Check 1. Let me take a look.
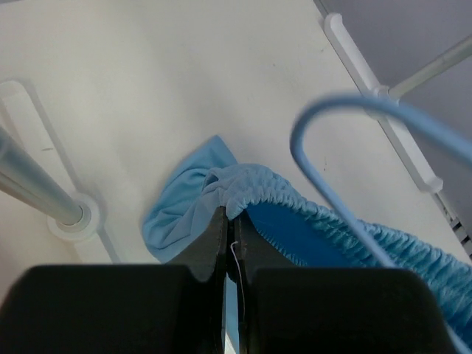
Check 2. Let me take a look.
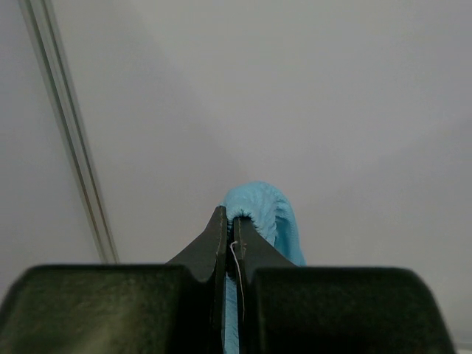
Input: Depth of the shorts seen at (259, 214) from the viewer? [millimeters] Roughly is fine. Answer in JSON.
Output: {"answer_mm": 131}
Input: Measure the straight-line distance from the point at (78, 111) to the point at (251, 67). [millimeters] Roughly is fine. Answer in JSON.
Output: {"answer_mm": 333}
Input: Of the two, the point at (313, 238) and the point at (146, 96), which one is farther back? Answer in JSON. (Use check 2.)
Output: {"answer": "point at (313, 238)"}
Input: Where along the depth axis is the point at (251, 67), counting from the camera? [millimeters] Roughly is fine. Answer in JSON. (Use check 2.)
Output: {"answer_mm": 453}
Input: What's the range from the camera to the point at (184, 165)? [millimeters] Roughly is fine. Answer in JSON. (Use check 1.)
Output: {"answer_mm": 391}
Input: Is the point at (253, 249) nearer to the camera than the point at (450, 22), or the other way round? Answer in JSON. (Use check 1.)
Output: {"answer": "point at (253, 249)"}
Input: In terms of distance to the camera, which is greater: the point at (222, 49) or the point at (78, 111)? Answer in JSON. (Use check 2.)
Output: {"answer": "point at (78, 111)"}
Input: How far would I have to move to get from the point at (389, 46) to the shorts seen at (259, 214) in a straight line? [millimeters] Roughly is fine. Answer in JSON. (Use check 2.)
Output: {"answer_mm": 405}
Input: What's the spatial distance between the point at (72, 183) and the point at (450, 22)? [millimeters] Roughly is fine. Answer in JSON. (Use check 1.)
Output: {"answer_mm": 606}
